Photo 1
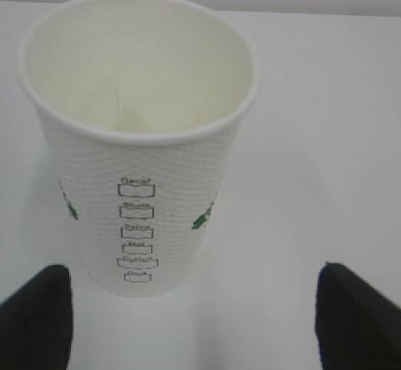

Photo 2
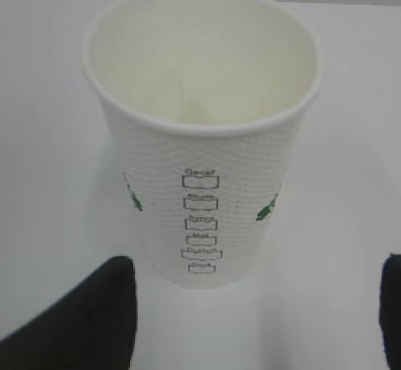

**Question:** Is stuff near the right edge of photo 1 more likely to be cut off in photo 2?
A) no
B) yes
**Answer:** B)

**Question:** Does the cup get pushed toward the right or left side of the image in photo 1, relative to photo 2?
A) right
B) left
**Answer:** B)

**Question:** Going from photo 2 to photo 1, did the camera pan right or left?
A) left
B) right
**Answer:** B)

